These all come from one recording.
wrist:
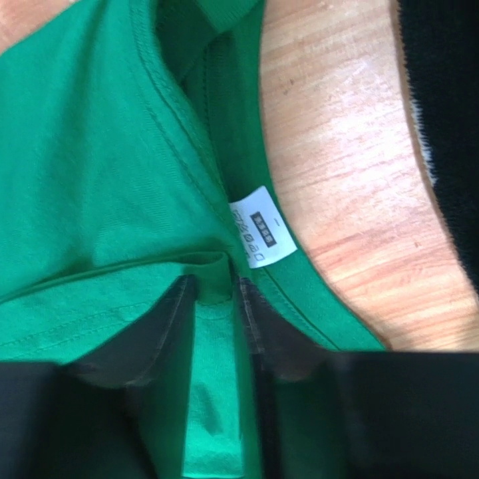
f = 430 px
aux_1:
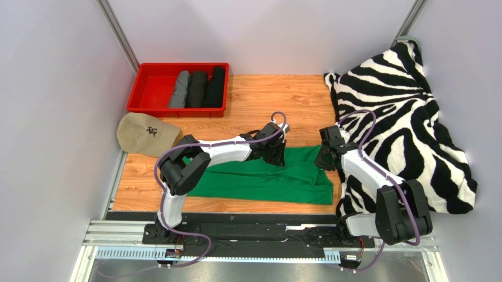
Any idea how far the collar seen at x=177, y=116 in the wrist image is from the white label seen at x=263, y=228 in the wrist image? 0.050 m
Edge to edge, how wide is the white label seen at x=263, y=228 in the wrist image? 0.017 m
